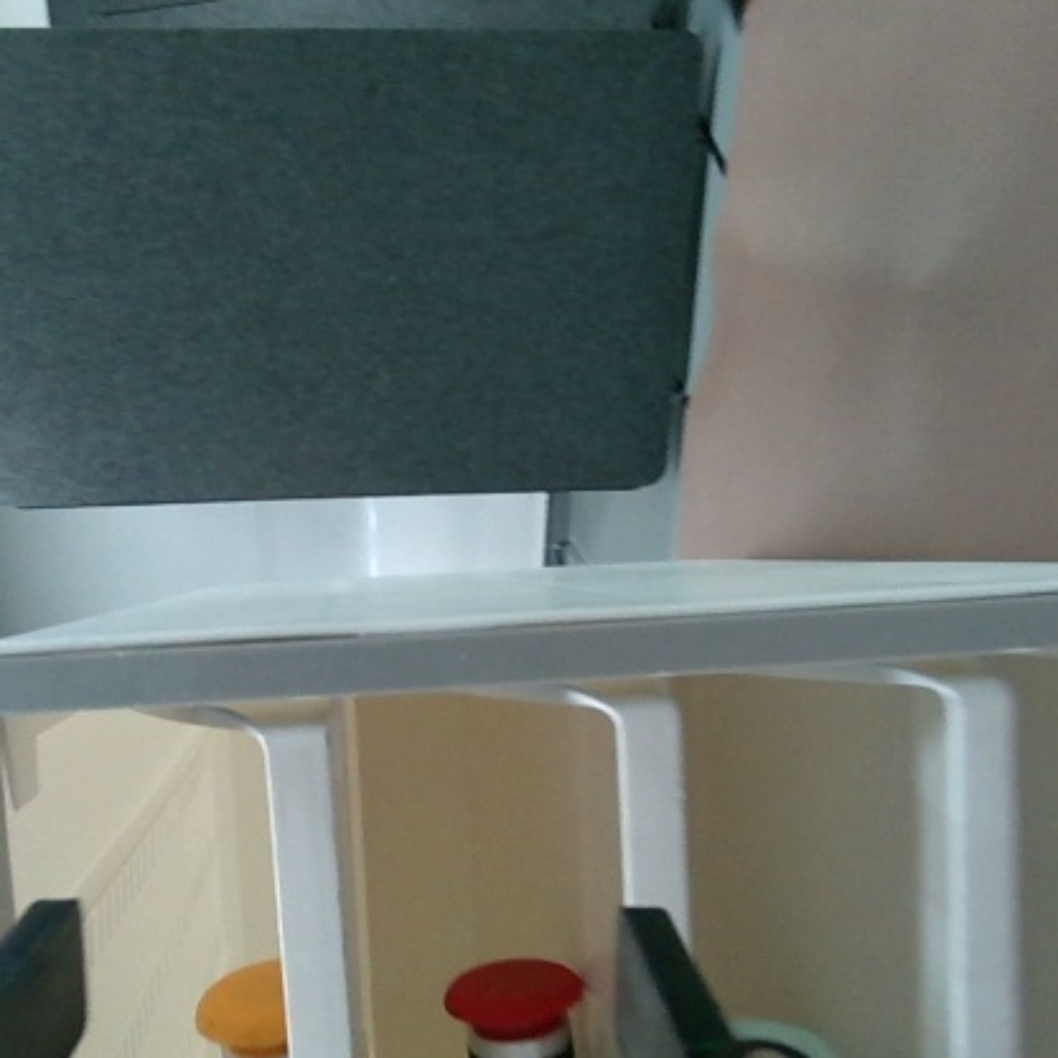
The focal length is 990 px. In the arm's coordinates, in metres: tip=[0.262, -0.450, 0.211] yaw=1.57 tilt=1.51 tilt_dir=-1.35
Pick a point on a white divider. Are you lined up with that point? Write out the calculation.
White divider: pixel (309, 939)
Spot straight below the gripper: right of the picture
Offset right in the picture: about -0.018 m
Offset up in the picture: about -0.008 m
Picture right, in the arm's axes = (cos(yaw), sin(yaw)) = (cos(1.57), sin(1.57)) = (0.001, 1.000)
Picture up, in the arm's axes = (-sin(yaw), cos(yaw)) = (-1.000, 0.001)
Move = offset right * picture right + offset up * picture up = -0.018 * (0.001, 1.000) + (-0.008) * (-1.000, 0.001) = (0.008, -0.018) m
Goal = tip + move = (0.262, -0.450) + (0.008, -0.018) = (0.270, -0.468) m
Distance to move = sqrt(0.008^2 + (-0.018)^2) = 0.01970 m
Lined up (within 0.02 m)? 0.01970 < 0.02, so yes
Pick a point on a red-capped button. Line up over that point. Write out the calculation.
Red-capped button: pixel (515, 998)
Spot straight below the gripper: right of the picture
Offset right in the picture: about -0.081 m
Offset up in the picture: about -0.077 m
Picture right, in the arm's axes = (cos(yaw), sin(yaw)) = (cos(1.57), sin(1.57)) = (0.001, 1.000)
Picture up, in the arm's axes = (-sin(yaw), cos(yaw)) = (-1.000, 0.001)
Move = offset right * picture right + offset up * picture up = -0.081 * (0.001, 1.000) + (-0.077) * (-1.000, 0.001) = (0.077, -0.081) m
Goal = tip + move = (0.262, -0.450) + (0.077, -0.081) = (0.339, -0.531) m
Distance to move = sqrt(0.077^2 + (-0.081)^2) = 0.112 m
Lined up to begin with (within 0.02 m)? 0.112 >= 0.02, so no
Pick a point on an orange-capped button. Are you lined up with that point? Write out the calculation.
Orange-capped button: pixel (247, 1016)
Spot straight below the gripper: right of the picture
Offset right in the picture: about -0.068 m
Offset up in the picture: about -0.066 m
Picture right, in the arm's axes = (cos(yaw), sin(yaw)) = (cos(1.57), sin(1.57)) = (0.001, 1.000)
Picture up, in the arm's axes = (-sin(yaw), cos(yaw)) = (-1.000, 0.001)
Move = offset right * picture right + offset up * picture up = -0.068 * (0.001, 1.000) + (-0.066) * (-1.000, 0.001) = (0.066, -0.068) m
Goal = tip + move = (0.262, -0.450) + (0.066, -0.068) = (0.328, -0.518) m
Distance to move = sqrt(0.066^2 + (-0.068)^2) = 0.095 m
Lined up (within 0.02 m)? 0.095 >= 0.02, so no
